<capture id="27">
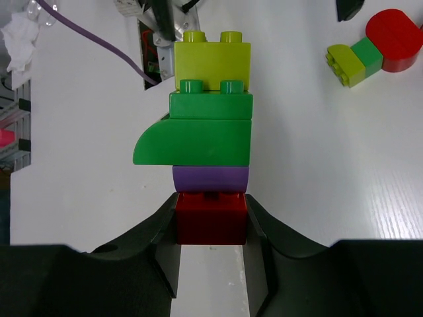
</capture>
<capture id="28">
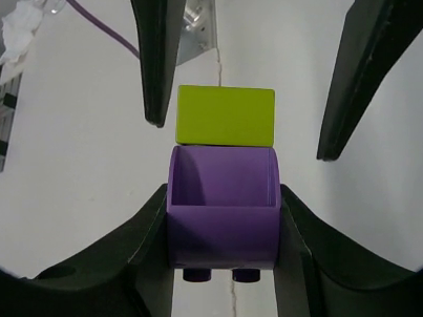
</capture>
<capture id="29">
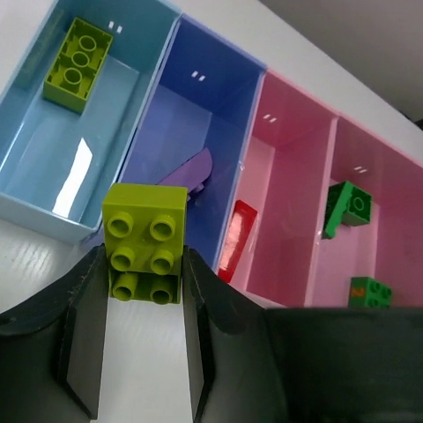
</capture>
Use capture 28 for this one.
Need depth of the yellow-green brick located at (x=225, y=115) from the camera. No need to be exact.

5 inches

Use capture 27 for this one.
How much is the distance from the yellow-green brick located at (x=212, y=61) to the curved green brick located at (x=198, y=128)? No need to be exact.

1 inch

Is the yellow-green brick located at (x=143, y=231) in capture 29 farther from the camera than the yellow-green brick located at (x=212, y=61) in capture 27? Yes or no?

yes

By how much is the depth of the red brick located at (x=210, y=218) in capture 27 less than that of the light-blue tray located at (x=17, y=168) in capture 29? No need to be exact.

5 inches

